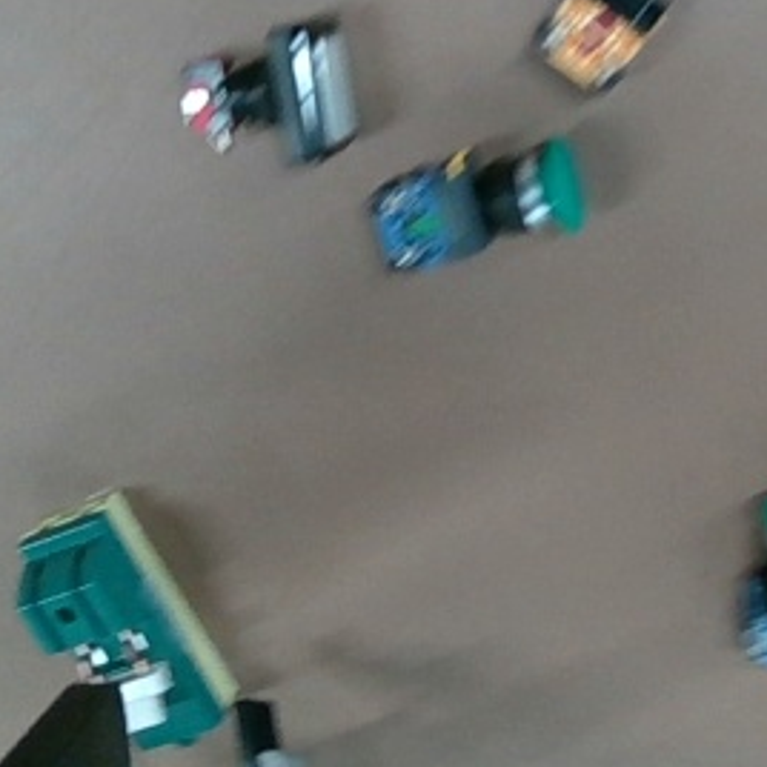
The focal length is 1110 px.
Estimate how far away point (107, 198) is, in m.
0.460
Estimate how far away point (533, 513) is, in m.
0.500
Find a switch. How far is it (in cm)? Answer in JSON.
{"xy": [121, 625], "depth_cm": 48.2}
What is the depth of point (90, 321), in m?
0.479
